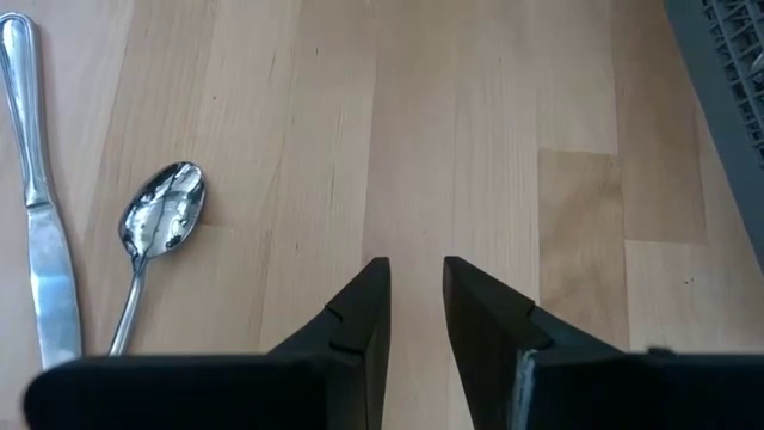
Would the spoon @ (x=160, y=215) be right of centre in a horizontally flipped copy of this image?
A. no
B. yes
B.
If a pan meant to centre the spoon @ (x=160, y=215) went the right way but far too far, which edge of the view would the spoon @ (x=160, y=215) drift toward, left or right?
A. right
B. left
A.
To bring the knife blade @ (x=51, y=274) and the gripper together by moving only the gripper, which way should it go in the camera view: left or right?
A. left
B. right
A.
